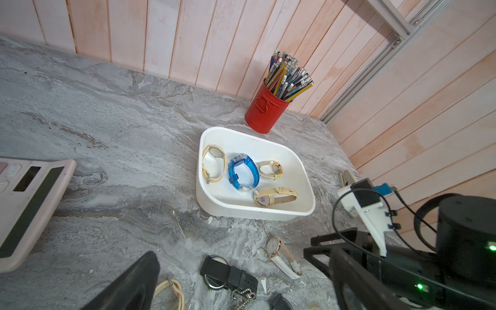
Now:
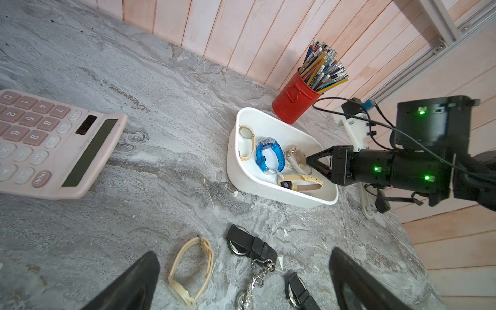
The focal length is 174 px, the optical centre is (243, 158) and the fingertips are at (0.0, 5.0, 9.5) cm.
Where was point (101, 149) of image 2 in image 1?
[44, 205]
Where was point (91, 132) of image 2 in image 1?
[32, 187]
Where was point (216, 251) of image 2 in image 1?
[190, 290]
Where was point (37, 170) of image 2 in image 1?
out of view
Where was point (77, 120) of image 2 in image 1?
[15, 175]
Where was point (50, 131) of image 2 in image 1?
out of view
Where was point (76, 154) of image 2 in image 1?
[13, 216]
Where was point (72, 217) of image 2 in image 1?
[14, 289]
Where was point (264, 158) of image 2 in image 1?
[236, 176]
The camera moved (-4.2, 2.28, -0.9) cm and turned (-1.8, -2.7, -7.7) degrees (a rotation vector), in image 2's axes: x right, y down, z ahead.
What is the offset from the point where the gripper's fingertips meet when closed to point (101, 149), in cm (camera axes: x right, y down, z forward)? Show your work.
In image 1: (44, 205)
Lens distortion: small
With the camera's turn undone = (44, 205) rotated by (1.8, 2.7, 7.7) degrees = (59, 172)
Disparity in x = 59 - 101 = -42 px
Pixels from centre = 59 - 243 = -184 px
Depth = (focal length · move right - pixels from centre · move ahead) / disparity = (174 · (-4.2) - (-184) · (-0.9)) / (-42) = (-730.8 - 165.6) / (-42) = -896.4 / (-42) = 21.3 cm
Right of the camera = (x - centre x) · depth / focal length = (101 - 243) · 21.3 / 174 = -17.4 cm
Down from the camera = (y - centre y) · depth / focal length = (149 - 158) · 21.3 / 174 = -1.1 cm
From the fingertips = (right, down, depth) - fingertips = (-17.4, -1.1, 21.3) - (0.0, 5.0, 9.5) = (-17.4, -6.1, 11.8) cm
Between the fingers? no
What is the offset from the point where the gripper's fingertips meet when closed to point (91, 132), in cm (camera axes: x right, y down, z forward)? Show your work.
In image 1: (32, 187)
Lens distortion: small
With the camera's turn undone = (32, 187) rotated by (1.8, 2.7, 7.7) degrees = (50, 154)
Disparity in x = 50 - 91 = -41 px
Pixels from centre = 50 - 243 = -193 px
Depth = (focal length · move right - pixels from centre · move ahead) / disparity = (174 · (-4.2) - (-193) · (-0.9)) / (-41) = (-730.8 - 173.7) / (-41) = -904.5 / (-41) = 22.1 cm
Right of the camera ≈ -19.4 cm
Down from the camera ≈ -3.1 cm
From the fingertips = (right, down, depth) - fingertips = (-19.4, -3.1, 22.1) - (0.0, 5.0, 9.5) = (-19.4, -8.1, 12.6) cm
Between the fingers? no
